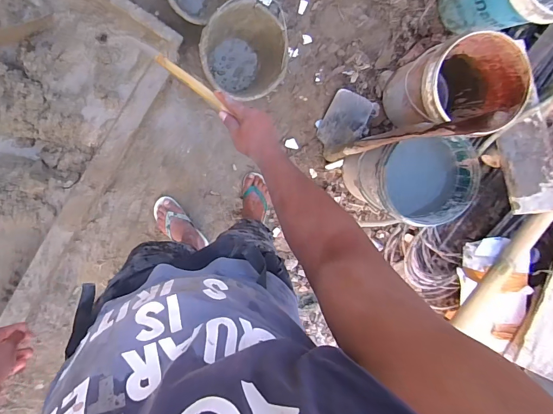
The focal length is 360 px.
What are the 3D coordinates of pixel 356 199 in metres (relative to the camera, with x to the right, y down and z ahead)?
(0.307, -0.037, 1.455)

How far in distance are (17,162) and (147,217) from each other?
48.8 cm

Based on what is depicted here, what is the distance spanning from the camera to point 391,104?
54.89 inches

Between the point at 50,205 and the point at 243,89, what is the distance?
797 millimetres

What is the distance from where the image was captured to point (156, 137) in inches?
49.22

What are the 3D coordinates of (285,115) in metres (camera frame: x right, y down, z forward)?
(0.028, -0.355, 1.350)

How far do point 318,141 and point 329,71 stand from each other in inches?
10.71

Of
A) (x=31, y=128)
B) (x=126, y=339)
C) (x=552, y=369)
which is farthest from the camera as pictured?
(x=552, y=369)

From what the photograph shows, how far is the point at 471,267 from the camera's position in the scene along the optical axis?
1457 mm

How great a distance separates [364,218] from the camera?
1505mm

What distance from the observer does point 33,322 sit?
4.184ft

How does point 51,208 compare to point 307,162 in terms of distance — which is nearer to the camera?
point 51,208

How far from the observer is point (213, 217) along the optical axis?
4.526ft

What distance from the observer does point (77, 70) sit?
109.6 cm

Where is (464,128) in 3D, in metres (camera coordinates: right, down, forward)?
(0.401, -0.174, 0.813)

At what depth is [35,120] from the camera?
1.075 meters

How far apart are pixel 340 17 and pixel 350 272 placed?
4.086 feet

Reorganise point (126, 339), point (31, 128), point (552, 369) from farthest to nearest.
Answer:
point (552, 369), point (31, 128), point (126, 339)

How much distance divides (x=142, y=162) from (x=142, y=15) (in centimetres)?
49.2

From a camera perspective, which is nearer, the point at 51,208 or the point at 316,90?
the point at 51,208

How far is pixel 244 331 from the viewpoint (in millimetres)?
364

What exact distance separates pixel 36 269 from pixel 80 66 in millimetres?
701
